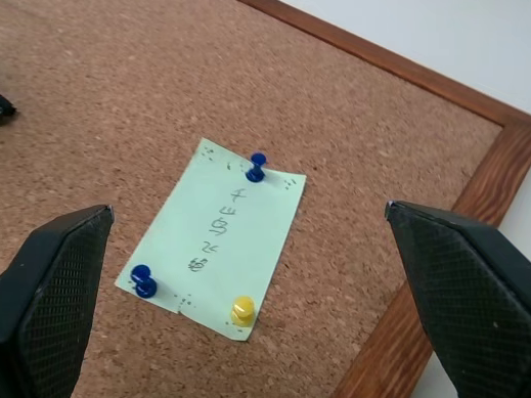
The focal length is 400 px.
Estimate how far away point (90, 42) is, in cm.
23.9
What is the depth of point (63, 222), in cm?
8.6
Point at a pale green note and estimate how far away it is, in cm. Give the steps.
Pixel: (215, 240)
Edge pixels: (159, 213), (277, 261)
Size in pixels = sqrt((277 - 159)**2 + (261 - 213)**2) = 127 px
Actual size ~ 5.1 cm
Distance = focal length * actual size / size in pixels = 400 * 5.1 / 127 = 16.1 cm
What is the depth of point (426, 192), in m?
0.178
